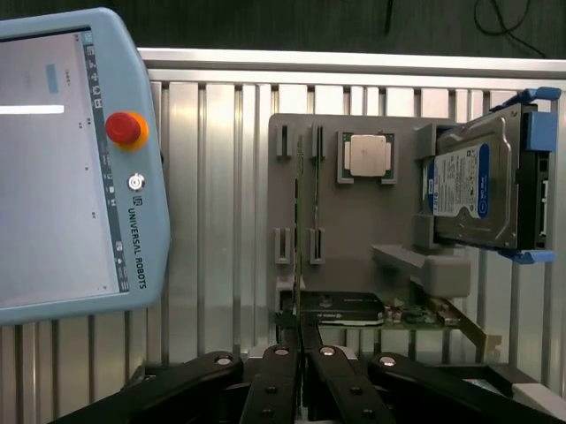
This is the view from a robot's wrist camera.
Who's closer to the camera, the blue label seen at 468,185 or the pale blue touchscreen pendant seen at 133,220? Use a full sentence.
Depth-wise, of the blue label seen at 468,185 and the pale blue touchscreen pendant seen at 133,220, the nearer is the blue label.
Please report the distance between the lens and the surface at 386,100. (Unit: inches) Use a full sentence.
The surface at 386,100 lies at roughly 15.3in from the camera.
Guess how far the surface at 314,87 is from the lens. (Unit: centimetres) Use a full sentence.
In camera coordinates, the surface at 314,87 has a depth of 38.5cm.
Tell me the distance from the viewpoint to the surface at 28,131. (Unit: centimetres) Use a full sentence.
The camera sees the surface at 28,131 at a depth of 34.0cm.
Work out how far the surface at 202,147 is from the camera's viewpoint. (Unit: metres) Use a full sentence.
The surface at 202,147 is at a depth of 0.383m.
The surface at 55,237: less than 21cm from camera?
no
